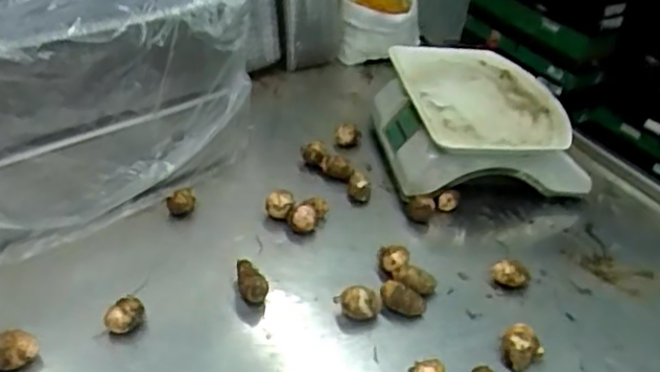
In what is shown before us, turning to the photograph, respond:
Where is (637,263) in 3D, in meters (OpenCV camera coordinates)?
(0.413, 0.104, 0.865)

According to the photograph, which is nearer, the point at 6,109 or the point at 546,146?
the point at 6,109

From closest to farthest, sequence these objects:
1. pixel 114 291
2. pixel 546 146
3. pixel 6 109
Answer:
1. pixel 6 109
2. pixel 114 291
3. pixel 546 146

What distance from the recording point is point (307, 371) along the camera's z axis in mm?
681

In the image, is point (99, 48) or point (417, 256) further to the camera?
point (417, 256)

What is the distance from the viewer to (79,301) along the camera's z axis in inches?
28.44

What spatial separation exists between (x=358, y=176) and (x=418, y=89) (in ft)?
0.508

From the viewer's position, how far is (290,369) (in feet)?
2.234

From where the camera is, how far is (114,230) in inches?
32.28

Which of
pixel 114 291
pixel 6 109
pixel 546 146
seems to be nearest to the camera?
pixel 6 109

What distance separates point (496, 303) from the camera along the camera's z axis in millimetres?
789

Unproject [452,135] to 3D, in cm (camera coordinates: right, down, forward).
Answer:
(16.5, -6.8, 86.5)

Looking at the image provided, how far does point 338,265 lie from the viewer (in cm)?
80.6

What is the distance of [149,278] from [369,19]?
596mm

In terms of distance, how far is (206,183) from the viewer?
910 millimetres

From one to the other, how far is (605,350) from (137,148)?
607 mm

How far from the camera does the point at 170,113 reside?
82.1cm

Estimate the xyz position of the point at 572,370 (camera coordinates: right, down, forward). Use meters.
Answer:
(0.270, 0.205, 0.715)

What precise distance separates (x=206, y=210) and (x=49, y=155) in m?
0.230

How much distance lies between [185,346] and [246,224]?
215 millimetres

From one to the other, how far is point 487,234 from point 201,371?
1.507 ft

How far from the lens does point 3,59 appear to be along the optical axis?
63.7 cm

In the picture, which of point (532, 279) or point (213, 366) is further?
point (532, 279)
